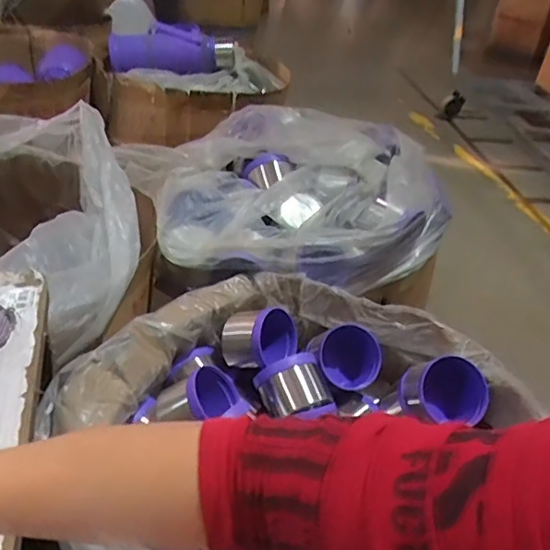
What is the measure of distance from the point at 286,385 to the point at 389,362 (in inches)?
8.52

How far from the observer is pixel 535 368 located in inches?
66.06

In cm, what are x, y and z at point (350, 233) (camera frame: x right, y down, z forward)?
(13.3, -7.3, 100.3)

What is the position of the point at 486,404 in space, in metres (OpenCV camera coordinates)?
(0.317, 0.194, 0.849)

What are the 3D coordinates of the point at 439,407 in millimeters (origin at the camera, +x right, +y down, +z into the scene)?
(255, 205, 878)

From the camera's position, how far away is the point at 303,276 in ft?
3.222

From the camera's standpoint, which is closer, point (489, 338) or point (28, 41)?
point (489, 338)

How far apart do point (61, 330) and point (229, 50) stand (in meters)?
1.357

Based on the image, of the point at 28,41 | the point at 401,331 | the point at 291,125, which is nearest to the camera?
the point at 401,331

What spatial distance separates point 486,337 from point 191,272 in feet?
3.355

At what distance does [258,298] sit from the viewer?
972mm

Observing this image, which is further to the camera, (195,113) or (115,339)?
(195,113)

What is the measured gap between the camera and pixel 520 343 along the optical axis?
1686mm

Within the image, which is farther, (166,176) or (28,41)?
(28,41)

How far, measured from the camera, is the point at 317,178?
3.659ft

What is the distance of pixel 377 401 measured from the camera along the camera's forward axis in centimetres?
96.4

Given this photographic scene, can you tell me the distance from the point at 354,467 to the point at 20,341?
461mm

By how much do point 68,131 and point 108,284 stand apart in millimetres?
429

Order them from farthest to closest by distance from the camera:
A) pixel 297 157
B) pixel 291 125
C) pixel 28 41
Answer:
pixel 28 41 → pixel 291 125 → pixel 297 157

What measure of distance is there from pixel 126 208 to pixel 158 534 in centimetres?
77.3

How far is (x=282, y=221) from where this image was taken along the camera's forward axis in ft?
3.532

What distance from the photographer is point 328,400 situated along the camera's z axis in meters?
0.849

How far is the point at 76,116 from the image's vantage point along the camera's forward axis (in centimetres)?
109.2
